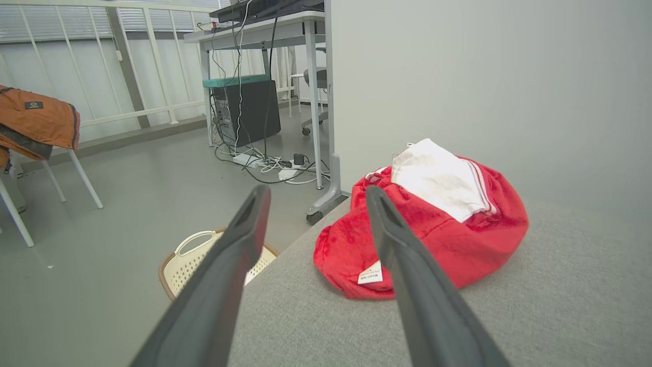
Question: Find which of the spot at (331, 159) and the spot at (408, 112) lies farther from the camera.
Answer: The spot at (331, 159).

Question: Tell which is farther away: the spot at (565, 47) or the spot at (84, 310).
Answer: The spot at (84, 310).

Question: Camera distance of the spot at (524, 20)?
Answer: 0.540 metres.

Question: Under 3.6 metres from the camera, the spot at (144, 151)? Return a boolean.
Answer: True

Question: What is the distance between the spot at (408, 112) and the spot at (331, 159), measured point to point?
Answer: 0.376 metres.

